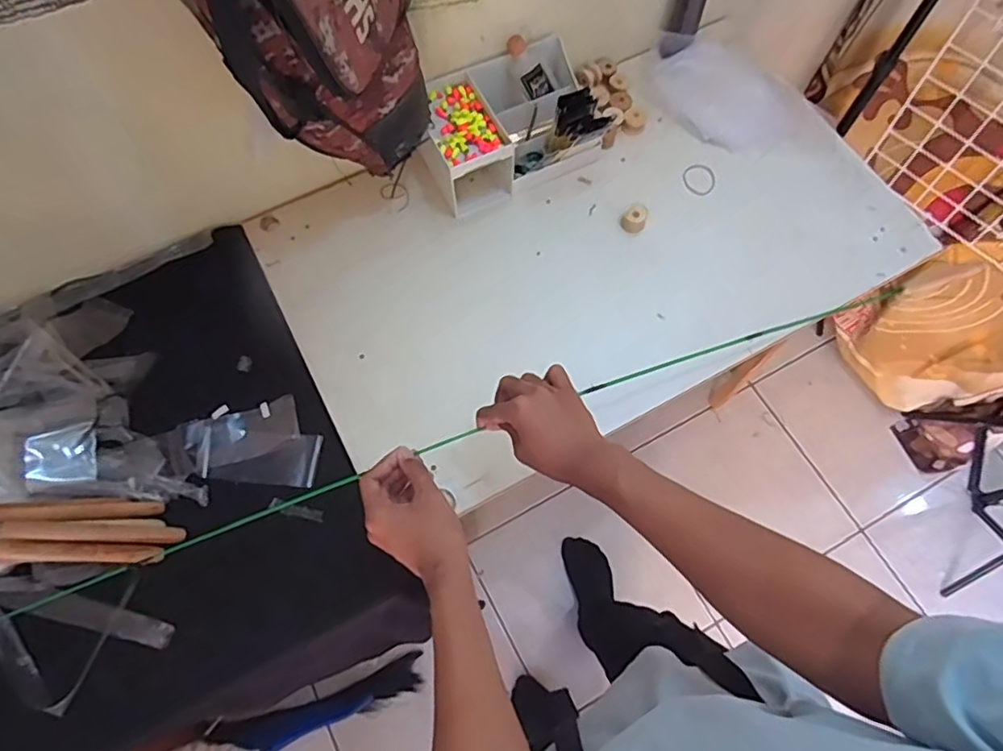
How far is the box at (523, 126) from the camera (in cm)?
83.8
